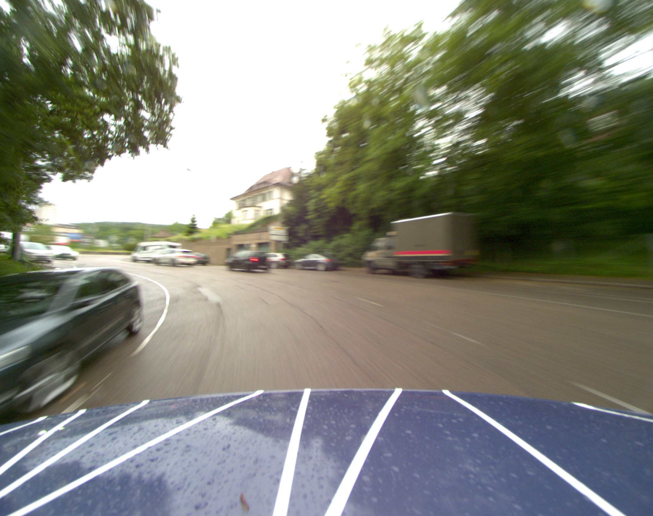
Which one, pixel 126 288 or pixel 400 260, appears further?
pixel 400 260

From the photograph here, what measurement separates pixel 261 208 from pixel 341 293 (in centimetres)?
4032

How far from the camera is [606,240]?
508 inches

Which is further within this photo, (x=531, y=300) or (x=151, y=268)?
(x=151, y=268)

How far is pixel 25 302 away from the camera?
386cm

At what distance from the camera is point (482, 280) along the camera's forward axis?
13.5 meters

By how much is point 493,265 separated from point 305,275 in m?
10.7

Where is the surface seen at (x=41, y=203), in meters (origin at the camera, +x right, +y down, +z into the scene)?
(-16.40, -3.10, 14.36)

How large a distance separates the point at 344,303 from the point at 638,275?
10.8 meters

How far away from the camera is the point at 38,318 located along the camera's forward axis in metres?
3.30

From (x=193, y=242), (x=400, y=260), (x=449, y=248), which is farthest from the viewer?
(x=193, y=242)

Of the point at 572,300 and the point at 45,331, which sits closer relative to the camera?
the point at 45,331

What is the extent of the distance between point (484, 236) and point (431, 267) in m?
4.06

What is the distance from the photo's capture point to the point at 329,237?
3209 cm

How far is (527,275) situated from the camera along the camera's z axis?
44.2ft

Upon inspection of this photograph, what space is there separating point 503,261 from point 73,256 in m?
35.9

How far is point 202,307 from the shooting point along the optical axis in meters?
7.77

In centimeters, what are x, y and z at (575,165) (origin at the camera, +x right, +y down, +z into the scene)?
(936, -349, 1083)

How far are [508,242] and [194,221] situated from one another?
41.8 m

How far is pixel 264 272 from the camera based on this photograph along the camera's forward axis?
769 inches

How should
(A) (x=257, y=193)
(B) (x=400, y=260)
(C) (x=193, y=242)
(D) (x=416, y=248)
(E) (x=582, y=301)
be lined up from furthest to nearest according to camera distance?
(A) (x=257, y=193) → (C) (x=193, y=242) → (B) (x=400, y=260) → (D) (x=416, y=248) → (E) (x=582, y=301)

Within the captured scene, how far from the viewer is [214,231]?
4044 cm

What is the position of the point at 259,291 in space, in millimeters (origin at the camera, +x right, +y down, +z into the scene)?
(-2693, 1352, 10636)
